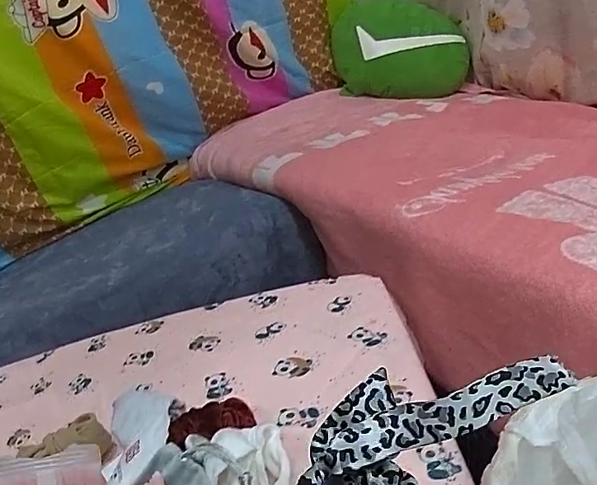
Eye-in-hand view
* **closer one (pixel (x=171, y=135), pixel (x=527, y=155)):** Pixel (x=527, y=155).
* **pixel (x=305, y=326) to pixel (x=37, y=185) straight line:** 75 cm.
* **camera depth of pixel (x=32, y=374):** 55 cm.
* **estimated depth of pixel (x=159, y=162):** 113 cm.
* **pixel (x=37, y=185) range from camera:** 97 cm.
